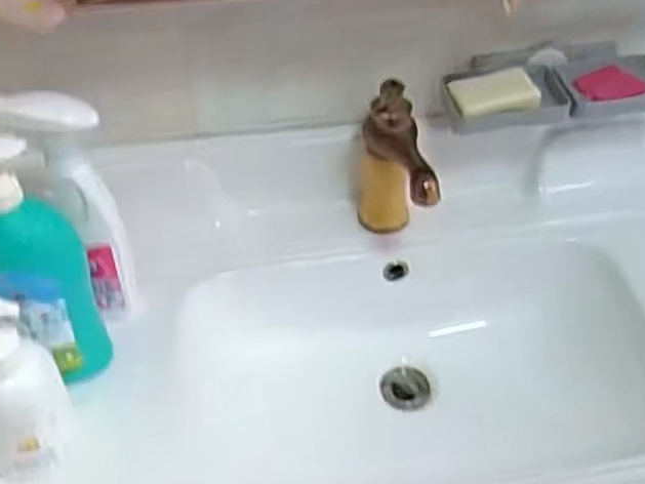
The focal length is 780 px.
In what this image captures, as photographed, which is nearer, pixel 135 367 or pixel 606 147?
pixel 135 367

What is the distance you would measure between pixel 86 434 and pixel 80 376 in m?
0.089

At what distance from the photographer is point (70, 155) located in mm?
707

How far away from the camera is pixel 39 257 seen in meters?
0.676

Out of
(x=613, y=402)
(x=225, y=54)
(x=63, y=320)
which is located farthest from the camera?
(x=225, y=54)

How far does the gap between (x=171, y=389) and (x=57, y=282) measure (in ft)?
0.778

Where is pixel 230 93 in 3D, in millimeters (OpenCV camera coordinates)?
(-102, -165, 870)

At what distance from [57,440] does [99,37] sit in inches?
17.99

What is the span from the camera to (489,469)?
35.46 inches

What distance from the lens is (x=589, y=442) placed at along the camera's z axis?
2.777ft

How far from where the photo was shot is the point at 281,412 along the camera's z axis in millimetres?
929

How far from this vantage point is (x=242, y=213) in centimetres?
91.2

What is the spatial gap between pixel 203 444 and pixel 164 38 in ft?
1.537

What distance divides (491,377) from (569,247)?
17.7cm

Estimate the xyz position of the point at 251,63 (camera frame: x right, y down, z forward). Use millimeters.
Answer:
(-83, -210, 919)

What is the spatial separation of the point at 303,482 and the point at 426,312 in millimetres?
249

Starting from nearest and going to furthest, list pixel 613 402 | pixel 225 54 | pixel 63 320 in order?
pixel 63 320
pixel 613 402
pixel 225 54

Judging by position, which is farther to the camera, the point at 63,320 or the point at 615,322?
the point at 615,322

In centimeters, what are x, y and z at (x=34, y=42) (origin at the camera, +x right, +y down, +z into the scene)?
(-32.2, -22.3, 88.4)

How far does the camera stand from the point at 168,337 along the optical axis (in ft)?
2.875

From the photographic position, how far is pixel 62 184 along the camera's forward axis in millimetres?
713

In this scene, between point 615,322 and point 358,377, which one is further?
point 358,377

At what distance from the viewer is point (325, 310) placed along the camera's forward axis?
0.942 metres
